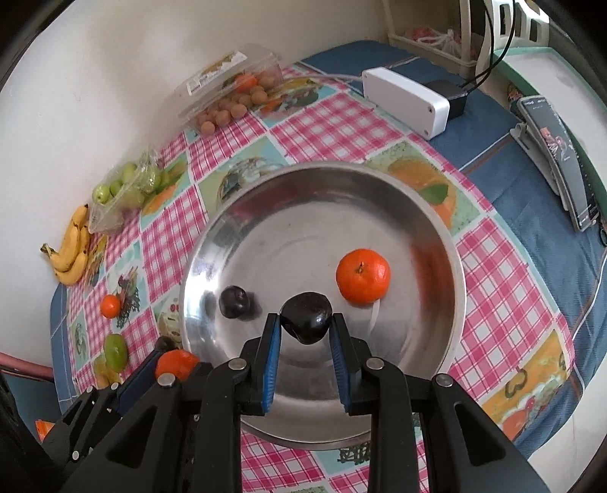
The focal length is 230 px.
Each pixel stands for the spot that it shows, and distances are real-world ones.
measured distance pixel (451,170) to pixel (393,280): 13.3 centimeters
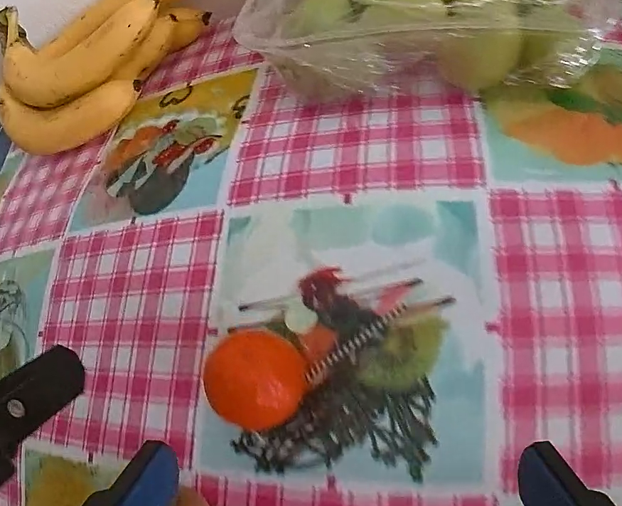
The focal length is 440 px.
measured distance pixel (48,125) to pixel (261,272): 23.5 centimeters
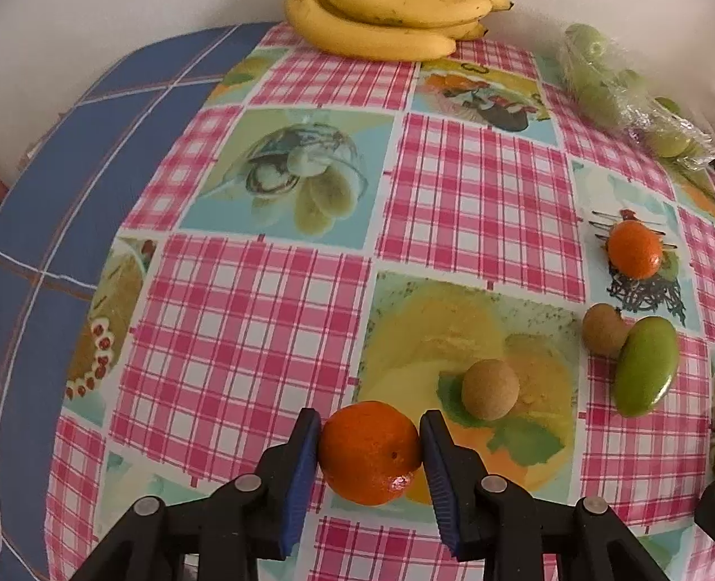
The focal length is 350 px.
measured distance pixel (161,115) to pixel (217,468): 29.5 centimeters
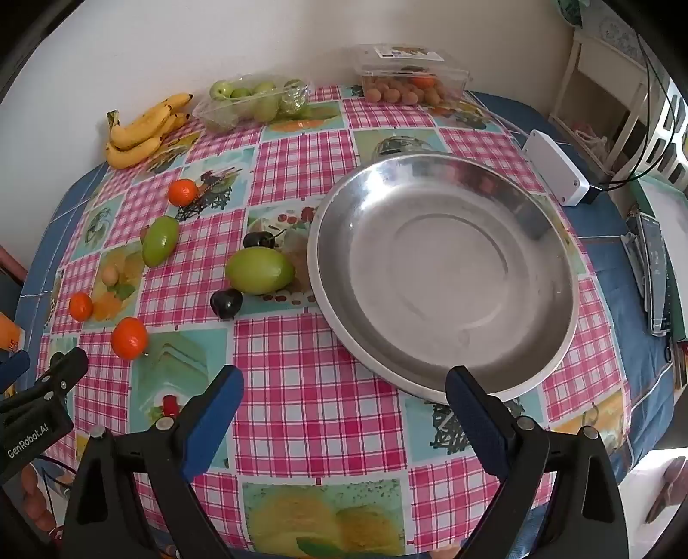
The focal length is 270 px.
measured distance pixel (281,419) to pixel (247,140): 35.0 centimeters
